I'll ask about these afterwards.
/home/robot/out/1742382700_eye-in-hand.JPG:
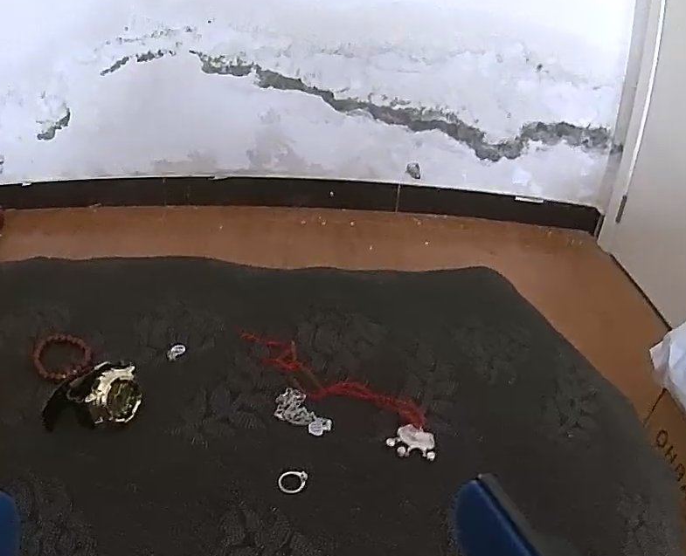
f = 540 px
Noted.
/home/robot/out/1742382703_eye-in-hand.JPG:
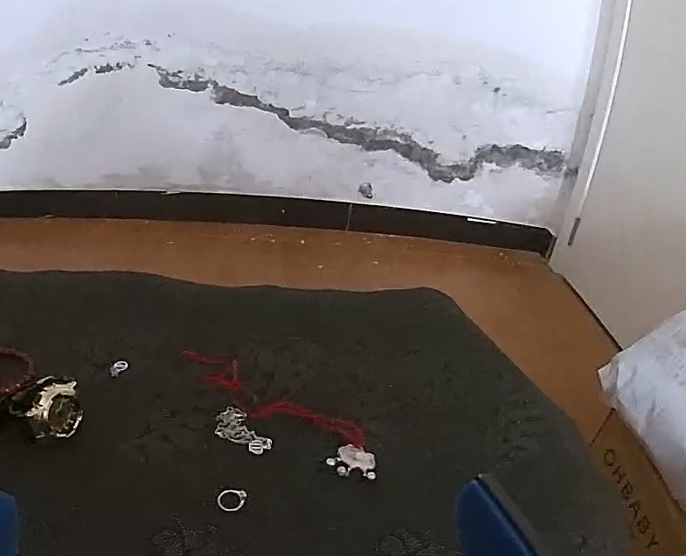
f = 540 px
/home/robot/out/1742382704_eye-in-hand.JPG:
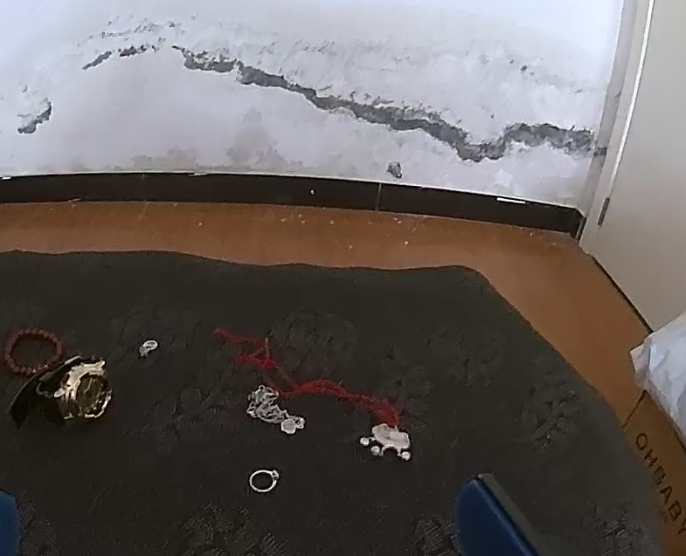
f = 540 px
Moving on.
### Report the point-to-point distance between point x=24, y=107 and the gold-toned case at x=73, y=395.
1550 mm

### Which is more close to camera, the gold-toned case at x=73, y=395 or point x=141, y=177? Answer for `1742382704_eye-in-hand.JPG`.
the gold-toned case at x=73, y=395

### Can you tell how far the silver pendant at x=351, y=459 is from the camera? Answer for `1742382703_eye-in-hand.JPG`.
424 mm

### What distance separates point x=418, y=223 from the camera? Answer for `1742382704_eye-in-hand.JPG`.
1825 mm

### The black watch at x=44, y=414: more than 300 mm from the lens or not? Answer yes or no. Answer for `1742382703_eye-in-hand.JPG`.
yes

